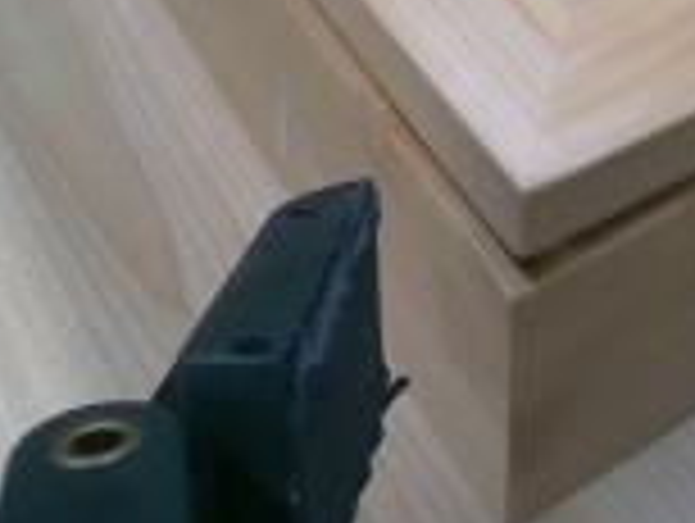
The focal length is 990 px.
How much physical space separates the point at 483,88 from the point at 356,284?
27mm

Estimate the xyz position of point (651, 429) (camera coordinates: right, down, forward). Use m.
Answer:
(0.051, 0.028, 0.161)

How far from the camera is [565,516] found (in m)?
0.164

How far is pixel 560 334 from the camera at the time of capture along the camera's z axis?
11.5cm

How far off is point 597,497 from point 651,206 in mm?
75

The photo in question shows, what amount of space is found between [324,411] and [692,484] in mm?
109

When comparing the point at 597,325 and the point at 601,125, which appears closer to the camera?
the point at 601,125

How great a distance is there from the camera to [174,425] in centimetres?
7.0

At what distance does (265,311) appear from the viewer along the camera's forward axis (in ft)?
0.251

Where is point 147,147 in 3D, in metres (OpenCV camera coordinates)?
(-0.041, -0.025, 0.219)

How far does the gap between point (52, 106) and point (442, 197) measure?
150 millimetres

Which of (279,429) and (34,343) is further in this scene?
(34,343)

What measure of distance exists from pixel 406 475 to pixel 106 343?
6.2 cm

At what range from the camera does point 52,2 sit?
0.816ft

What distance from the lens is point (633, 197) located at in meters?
0.101

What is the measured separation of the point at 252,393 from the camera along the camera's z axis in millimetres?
71

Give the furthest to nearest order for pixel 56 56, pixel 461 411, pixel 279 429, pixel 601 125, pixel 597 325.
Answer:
pixel 56 56 → pixel 461 411 → pixel 597 325 → pixel 601 125 → pixel 279 429

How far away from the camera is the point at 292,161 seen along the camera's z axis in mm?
184

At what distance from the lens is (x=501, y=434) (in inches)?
5.20

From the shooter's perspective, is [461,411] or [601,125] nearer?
[601,125]

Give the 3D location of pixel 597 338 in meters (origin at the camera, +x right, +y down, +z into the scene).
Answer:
(0.031, 0.010, 0.122)

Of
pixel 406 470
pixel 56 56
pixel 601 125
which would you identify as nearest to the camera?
pixel 601 125

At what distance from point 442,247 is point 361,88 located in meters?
0.022
